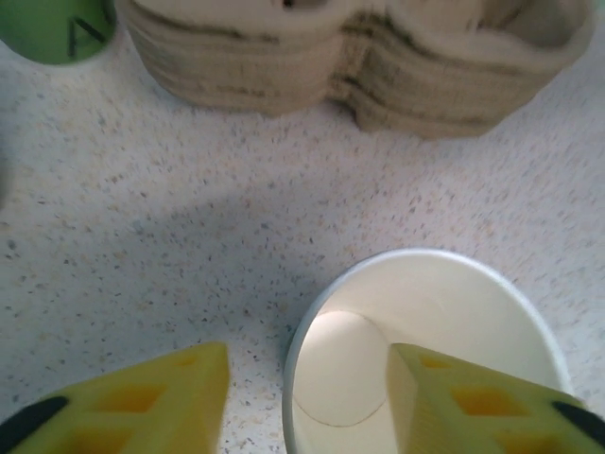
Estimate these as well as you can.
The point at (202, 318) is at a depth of 20.2 cm.
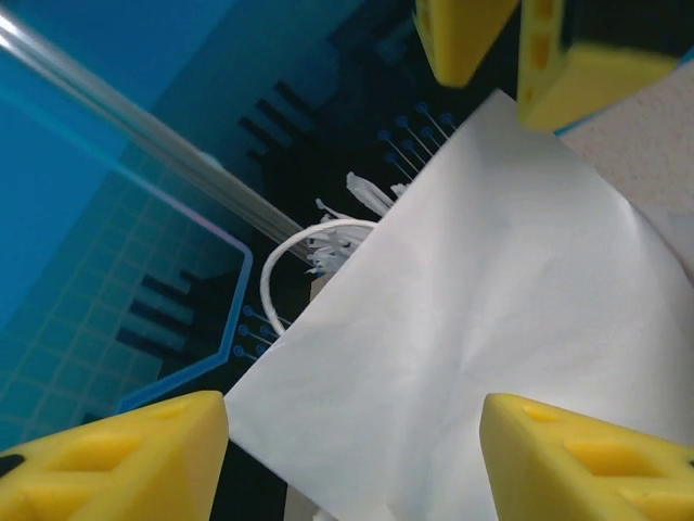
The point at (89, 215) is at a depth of 56.3 cm.
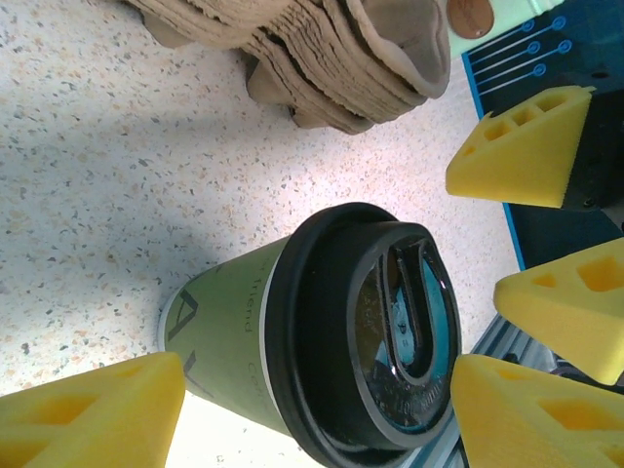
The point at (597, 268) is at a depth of 11.0 cm.
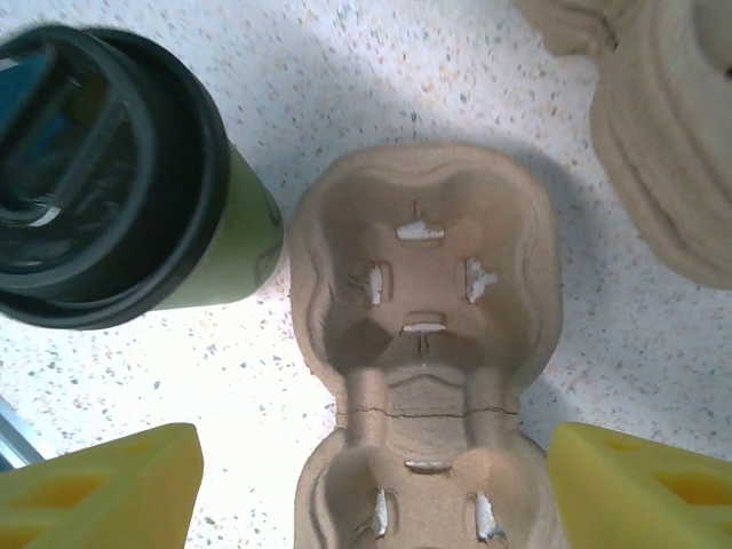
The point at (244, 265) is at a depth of 17.4 cm.
